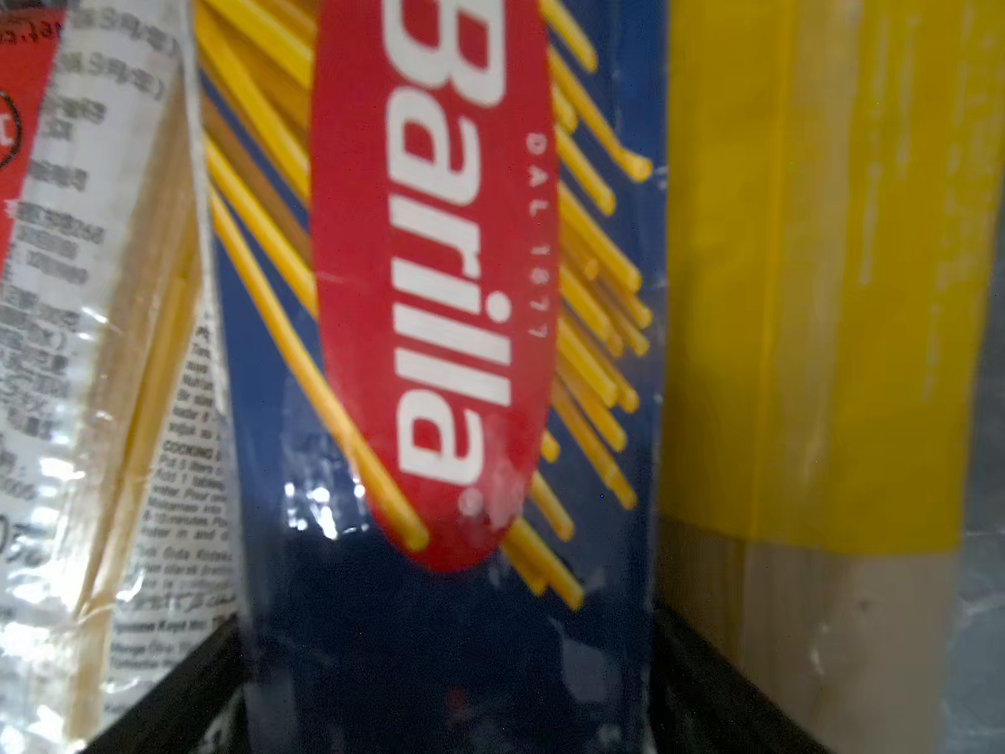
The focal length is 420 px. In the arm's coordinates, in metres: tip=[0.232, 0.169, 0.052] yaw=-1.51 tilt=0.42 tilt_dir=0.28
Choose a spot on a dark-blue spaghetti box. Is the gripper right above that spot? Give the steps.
Dark-blue spaghetti box: pixel (435, 262)
Going straight down, the gripper lands at: (453, 618)
Gap right in the picture: about 0.000 m
Gap up in the picture: about 0.068 m
Picture right, in the arm's axes = (cos(yaw), sin(yaw)) = (cos(-1.51), sin(-1.51)) = (0.061, -0.998)
Picture up, in the arm's axes = (-sin(yaw), cos(yaw)) = (0.998, 0.061)
Move = gap right * picture right + gap up * picture up = 0.000 * (0.061, -0.998) + 0.068 * (0.998, 0.061) = (0.068, 0.004) m
Target = tip + move = (0.232, 0.169) + (0.068, 0.004) = (0.300, 0.173) m
Distance to move = sqrt(0.068^2 + 0.004^2) = 0.068 m
Lined up (within 0.02 m)? 0.068 >= 0.02, so no
